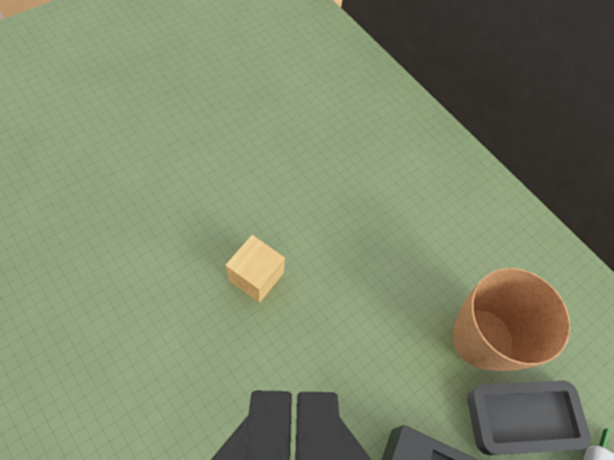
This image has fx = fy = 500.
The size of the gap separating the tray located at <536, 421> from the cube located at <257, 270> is 0.184 metres.
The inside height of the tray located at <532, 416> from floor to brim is 0.008 metres.
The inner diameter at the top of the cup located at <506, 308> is 0.071 metres.
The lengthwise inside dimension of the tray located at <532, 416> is 0.071 metres.
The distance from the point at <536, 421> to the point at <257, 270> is 0.253 metres.
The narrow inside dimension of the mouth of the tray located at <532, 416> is 0.036 metres.
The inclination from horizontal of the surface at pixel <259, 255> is 0 deg.
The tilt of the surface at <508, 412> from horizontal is 0 deg.
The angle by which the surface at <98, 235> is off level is 0 deg.
